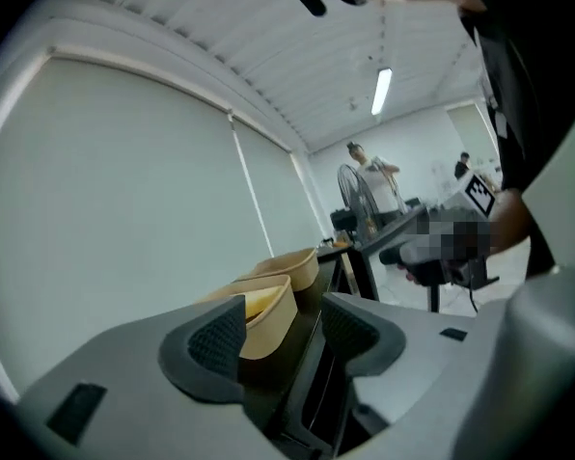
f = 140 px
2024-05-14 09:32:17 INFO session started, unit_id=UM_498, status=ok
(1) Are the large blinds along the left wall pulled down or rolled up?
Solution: The blinds are pulled down.
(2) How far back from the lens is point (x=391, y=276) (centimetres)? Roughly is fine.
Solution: 38
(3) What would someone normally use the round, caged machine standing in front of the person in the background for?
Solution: It is a fan, normally used to blow air and keep people cool.
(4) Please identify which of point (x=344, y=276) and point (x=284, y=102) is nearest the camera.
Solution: point (x=344, y=276)
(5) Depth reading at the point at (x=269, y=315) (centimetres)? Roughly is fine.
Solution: 13
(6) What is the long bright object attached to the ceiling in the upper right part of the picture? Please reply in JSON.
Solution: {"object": "ceiling light"}
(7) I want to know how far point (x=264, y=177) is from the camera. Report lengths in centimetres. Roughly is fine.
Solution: 159
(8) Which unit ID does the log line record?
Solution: The log line records the unit ID UM_498.
